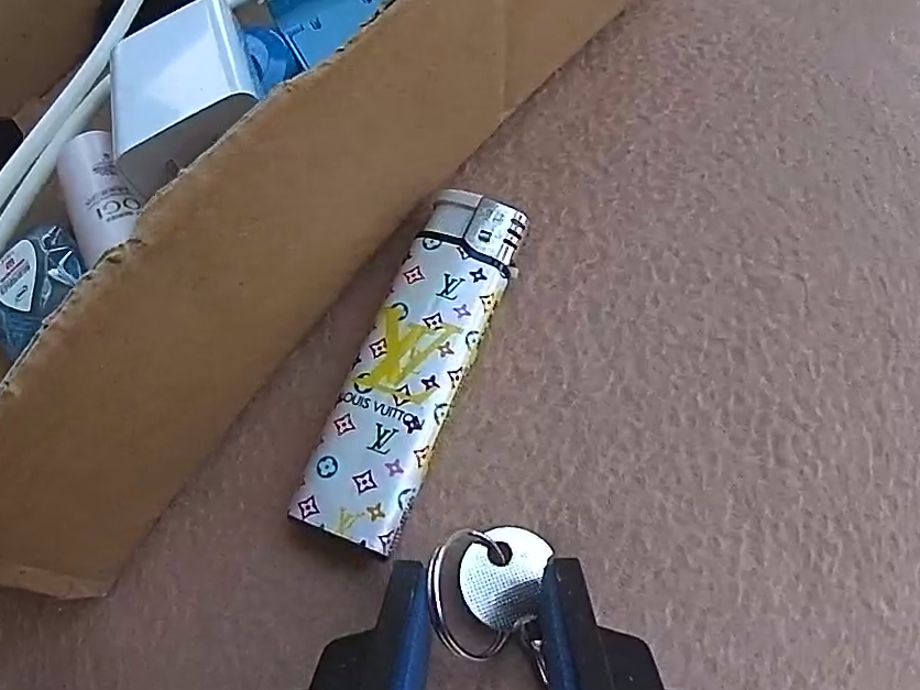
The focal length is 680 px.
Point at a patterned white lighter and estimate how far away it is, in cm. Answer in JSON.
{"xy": [412, 375], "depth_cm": 13.4}
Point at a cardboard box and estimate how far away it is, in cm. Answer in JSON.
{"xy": [305, 215], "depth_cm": 11.4}
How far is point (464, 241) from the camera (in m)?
0.14
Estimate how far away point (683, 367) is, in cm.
14.2
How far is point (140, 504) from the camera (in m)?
0.12
